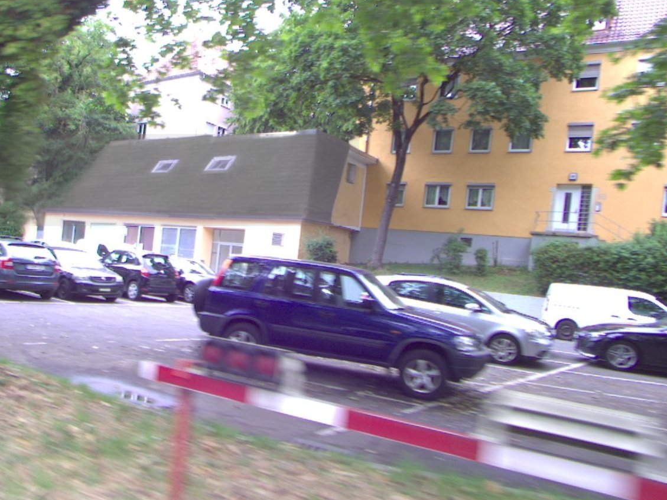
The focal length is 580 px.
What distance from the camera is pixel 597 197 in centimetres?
2829

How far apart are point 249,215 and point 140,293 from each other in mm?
13290

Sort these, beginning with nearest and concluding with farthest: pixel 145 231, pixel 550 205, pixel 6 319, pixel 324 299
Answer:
1. pixel 324 299
2. pixel 6 319
3. pixel 550 205
4. pixel 145 231

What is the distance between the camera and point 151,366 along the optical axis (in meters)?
7.83

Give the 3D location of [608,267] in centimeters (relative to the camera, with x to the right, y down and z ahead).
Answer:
(963, 66, 2242)

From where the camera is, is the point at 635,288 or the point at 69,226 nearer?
the point at 635,288

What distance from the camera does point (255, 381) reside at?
305 inches

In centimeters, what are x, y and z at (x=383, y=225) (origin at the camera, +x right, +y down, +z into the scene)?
(226, -105, 2790)

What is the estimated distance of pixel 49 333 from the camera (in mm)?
9484

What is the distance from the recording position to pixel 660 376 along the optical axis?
13.6 metres

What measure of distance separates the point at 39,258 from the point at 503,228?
2218 centimetres

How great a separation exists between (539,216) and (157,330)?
22.2m

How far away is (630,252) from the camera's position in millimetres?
22164

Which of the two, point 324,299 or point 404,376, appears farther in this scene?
point 324,299

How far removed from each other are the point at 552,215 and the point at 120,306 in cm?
2105

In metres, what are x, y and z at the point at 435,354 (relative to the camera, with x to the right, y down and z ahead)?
(1.37, 1.39, 8.27)

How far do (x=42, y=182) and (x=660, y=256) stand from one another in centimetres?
3889

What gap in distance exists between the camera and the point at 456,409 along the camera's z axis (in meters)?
7.63

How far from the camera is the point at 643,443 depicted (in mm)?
7140

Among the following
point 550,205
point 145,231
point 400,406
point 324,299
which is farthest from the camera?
point 145,231

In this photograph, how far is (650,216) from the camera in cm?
2743

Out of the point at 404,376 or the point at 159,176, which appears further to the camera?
the point at 159,176

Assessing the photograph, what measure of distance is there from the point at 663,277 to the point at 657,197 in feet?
22.8
